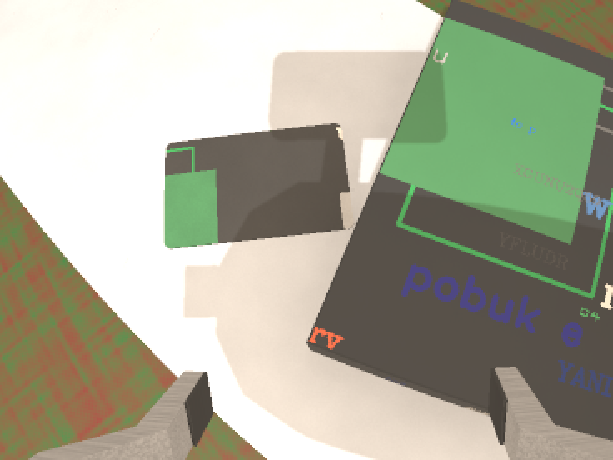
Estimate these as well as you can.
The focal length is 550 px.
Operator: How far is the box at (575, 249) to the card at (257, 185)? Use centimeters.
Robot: Somewhere around 14.2 centimeters.
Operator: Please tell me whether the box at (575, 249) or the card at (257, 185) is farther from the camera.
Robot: The card is further.
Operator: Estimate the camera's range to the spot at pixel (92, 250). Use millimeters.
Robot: 244 millimeters from the camera.
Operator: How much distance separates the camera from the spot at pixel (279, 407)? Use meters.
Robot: The spot at pixel (279, 407) sits about 0.215 meters away.
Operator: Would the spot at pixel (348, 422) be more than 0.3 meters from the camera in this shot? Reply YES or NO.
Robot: NO.
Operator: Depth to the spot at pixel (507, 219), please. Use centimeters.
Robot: It's about 21.2 centimeters away.
